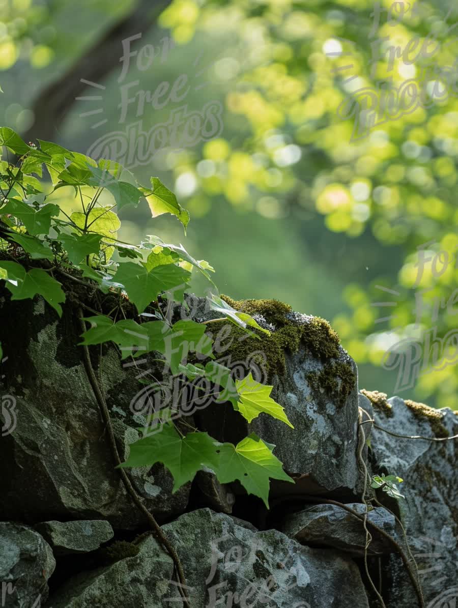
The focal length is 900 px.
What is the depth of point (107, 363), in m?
0.788
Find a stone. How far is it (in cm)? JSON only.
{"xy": [295, 393], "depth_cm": 84.9}
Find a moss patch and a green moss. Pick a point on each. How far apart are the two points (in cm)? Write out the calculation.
Moss patch: at (333, 381), depth ≈ 86.4 cm
Green moss: at (290, 329), depth ≈ 86.9 cm
Difference in the image plane ≈ 6.3 cm
Depth difference = 86.9 - 86.4 = 0.5 cm
Straight-line distance = √(difference in the image plane² + depth difference²) = √(6.3² + 0.5²) = 6.3 cm
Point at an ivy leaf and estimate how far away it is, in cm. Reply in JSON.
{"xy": [175, 454], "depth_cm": 69.4}
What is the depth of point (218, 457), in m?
0.705
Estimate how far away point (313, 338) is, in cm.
87.6
